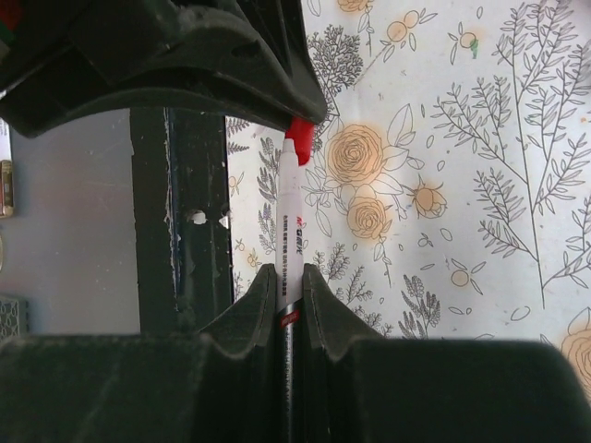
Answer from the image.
Relative to the camera, the point at (121, 83) sits at a depth of 9.6 centimetres.
Going straight from the point at (206, 304) to the point at (403, 207) covers 18.5 centimetres.
The range from the camera to the point at (403, 207) is 21.9 centimetres.
The Euclidean distance from the point at (429, 37) to the point at (464, 300) measures 15.2 centimetres.
The depth at the point at (0, 318) is 50.4 centimetres.
From the viewpoint of this photo, the point at (206, 304) is 31.0 centimetres away.
